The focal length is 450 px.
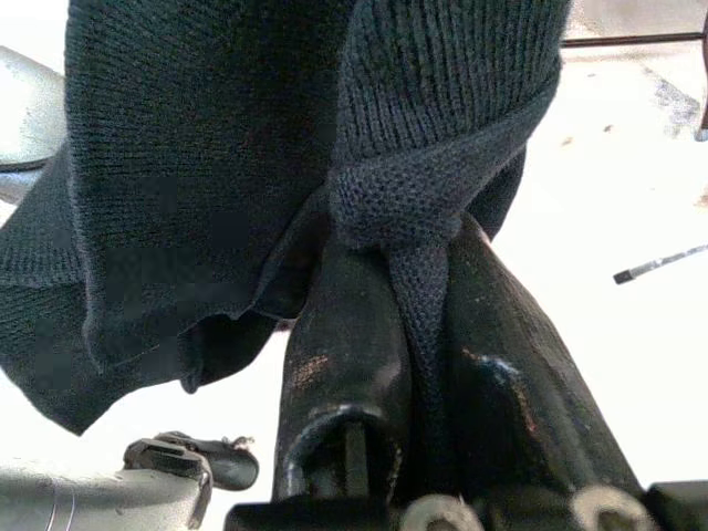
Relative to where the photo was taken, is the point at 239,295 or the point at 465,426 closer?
the point at 465,426

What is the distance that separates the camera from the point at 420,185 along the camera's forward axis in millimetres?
60

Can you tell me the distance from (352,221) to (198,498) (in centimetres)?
43.8

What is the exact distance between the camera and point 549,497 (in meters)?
0.063

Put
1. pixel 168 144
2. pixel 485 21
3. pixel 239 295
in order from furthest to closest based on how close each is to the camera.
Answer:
pixel 239 295, pixel 168 144, pixel 485 21

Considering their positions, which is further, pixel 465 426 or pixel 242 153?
pixel 242 153

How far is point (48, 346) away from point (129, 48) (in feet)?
0.304

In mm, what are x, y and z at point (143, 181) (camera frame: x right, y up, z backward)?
(-38, 14, -80)

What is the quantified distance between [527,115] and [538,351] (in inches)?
1.26

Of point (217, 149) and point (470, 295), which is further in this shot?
point (217, 149)

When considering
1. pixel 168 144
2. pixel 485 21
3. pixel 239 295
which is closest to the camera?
pixel 485 21

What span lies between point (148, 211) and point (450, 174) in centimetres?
5.8

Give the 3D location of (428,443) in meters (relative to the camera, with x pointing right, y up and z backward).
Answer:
(0.010, -0.024, -0.061)

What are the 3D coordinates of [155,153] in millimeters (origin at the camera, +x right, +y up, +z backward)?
(-34, 19, -77)

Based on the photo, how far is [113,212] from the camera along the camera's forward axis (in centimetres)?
8.2

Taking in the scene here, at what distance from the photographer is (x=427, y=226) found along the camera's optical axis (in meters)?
0.063

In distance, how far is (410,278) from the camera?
6.3 centimetres

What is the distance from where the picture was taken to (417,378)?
6.1cm

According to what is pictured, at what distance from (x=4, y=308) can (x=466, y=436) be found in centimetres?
11.2

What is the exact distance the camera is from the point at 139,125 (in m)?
0.073

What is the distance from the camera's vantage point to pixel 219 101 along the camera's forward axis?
7.6 centimetres

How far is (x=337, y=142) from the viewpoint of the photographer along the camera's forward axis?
0.064 m

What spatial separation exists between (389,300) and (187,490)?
418 millimetres
